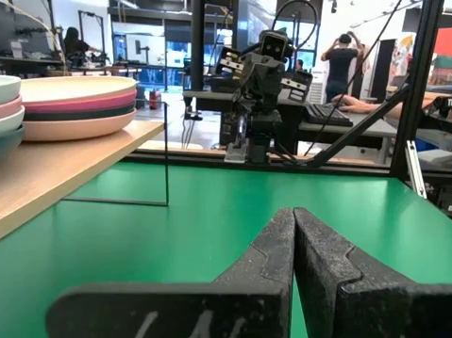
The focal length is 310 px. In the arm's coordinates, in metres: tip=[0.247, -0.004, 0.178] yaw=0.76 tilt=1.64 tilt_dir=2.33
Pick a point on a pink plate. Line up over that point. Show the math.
Pink plate: pixel (42, 131)
Going straight down, the gripper lands: below the picture
Error right in the picture: about -0.242 m
Error up in the picture: about 0.216 m
Picture right, in the arm's axes = (cos(yaw), sin(yaw)) = (cos(0.76), sin(0.76)) = (0.725, 0.689)
Picture up, in the arm's axes = (-sin(yaw), cos(yaw)) = (-0.689, 0.725)
Move = error right * picture right + error up * picture up = -0.242 * (0.725, 0.689) + 0.216 * (-0.689, 0.725) = (-0.324, -0.010) m
Target = tip + move = (0.247, -0.004) + (-0.324, -0.010) = (-0.077, -0.014) m
Distance to move = sqrt((-0.324)^2 + (-0.010)^2) = 0.324 m
Lined up before the move (within 0.02 m)? 0.324 >= 0.02, so no
